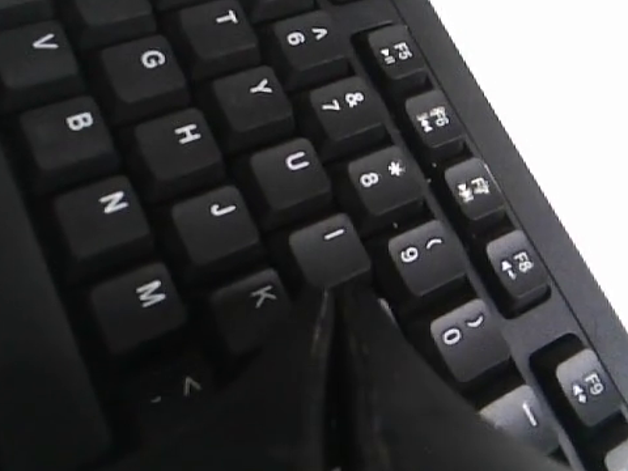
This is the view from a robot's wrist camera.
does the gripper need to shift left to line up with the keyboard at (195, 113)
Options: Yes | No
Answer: Yes
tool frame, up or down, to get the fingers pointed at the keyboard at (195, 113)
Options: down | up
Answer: up
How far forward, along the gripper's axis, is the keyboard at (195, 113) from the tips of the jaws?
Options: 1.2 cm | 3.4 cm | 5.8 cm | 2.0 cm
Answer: 3.4 cm
